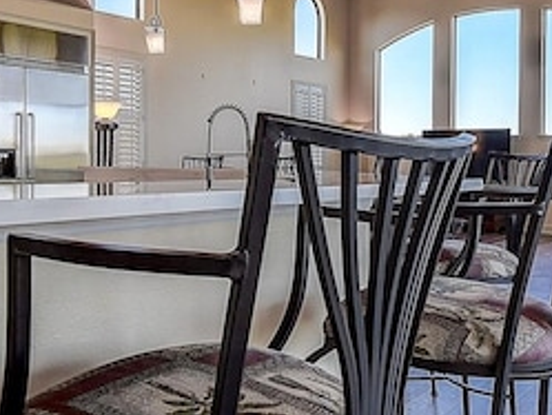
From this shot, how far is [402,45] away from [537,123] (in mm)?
2387

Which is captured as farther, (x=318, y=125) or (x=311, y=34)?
(x=311, y=34)

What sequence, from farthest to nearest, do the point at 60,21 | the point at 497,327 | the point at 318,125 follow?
the point at 60,21 → the point at 497,327 → the point at 318,125

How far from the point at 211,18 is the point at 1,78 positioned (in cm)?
304

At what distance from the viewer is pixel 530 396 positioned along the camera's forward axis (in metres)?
2.96

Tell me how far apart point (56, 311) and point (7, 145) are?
5264mm

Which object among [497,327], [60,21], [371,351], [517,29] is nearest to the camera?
[371,351]

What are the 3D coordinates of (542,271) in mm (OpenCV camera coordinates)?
(2231, 527, 5683)

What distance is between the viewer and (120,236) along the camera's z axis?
122 centimetres

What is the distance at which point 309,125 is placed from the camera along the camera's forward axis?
2.20 feet

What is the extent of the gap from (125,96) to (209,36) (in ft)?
4.92

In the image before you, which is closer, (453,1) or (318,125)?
(318,125)

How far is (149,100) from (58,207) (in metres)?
6.77

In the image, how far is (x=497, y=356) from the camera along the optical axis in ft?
4.49

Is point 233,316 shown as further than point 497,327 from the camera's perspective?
No

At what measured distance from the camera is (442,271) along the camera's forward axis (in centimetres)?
229

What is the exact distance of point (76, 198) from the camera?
1.02 meters

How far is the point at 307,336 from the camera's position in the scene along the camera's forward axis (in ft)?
6.02

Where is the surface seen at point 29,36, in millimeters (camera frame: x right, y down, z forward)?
(-2246, -1569, 6103)

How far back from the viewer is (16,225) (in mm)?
965

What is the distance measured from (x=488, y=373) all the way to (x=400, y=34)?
9.17 metres

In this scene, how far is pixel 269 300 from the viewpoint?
5.33ft

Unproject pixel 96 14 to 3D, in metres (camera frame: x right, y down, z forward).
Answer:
(-1.84, -1.98, 6.82)
